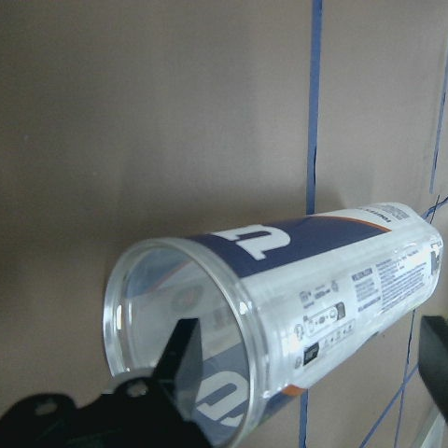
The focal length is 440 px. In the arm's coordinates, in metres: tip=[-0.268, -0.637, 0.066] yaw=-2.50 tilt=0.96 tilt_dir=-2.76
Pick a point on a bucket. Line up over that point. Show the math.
Bucket: at (347, 289)
Going straight down, the gripper lands at: (311, 328)
Error right in the picture ≈ 0.028 m
Error up in the picture ≈ 0.001 m
Picture right, in the arm's axes = (cos(yaw), sin(yaw)) = (cos(-2.50), sin(-2.50)) = (-0.801, -0.598)
Picture up, in the arm's axes = (-sin(yaw), cos(yaw)) = (0.598, -0.801)
Move = error right × picture right + error up × picture up = 0.028 × (-0.801, -0.598) + 0.001 × (0.598, -0.801) = (-0.022, -0.018) m
Target = tip + move = (-0.268, -0.637) + (-0.022, -0.018) = (-0.290, -0.655) m
Distance to move = √((-0.022)² + (-0.018)²) = 0.028 m
Lined up already (within 0.02 m)? 0.028 ≥ 0.02, so no
